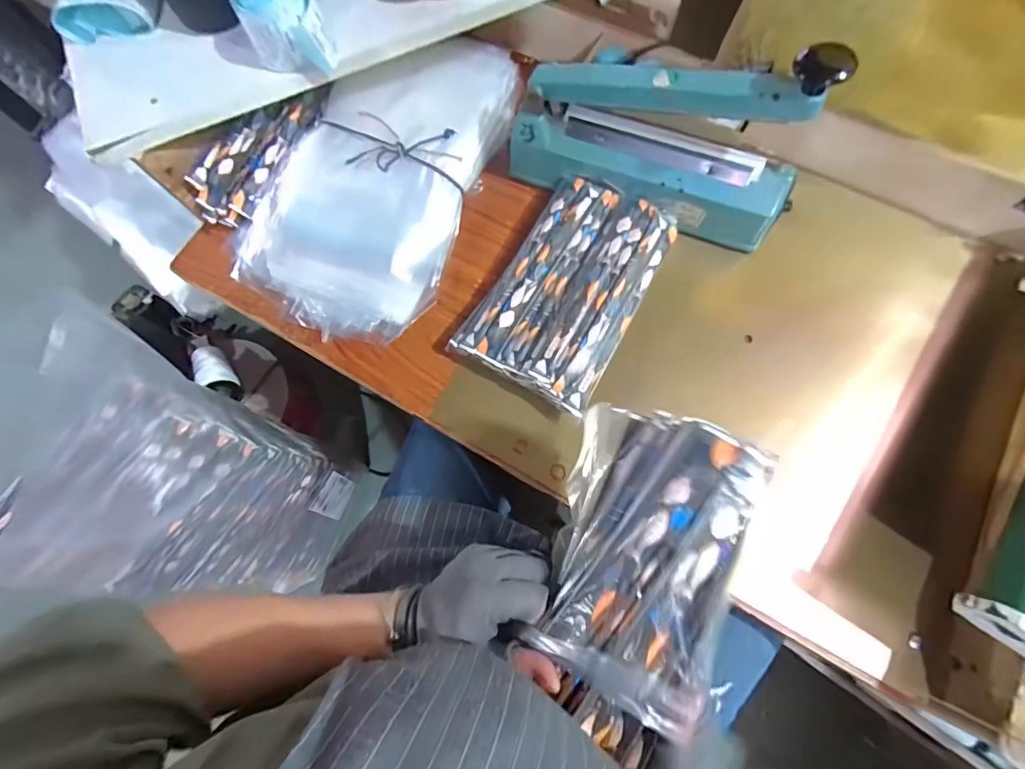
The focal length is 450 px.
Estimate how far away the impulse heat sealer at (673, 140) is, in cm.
45.8
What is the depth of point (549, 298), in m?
0.469
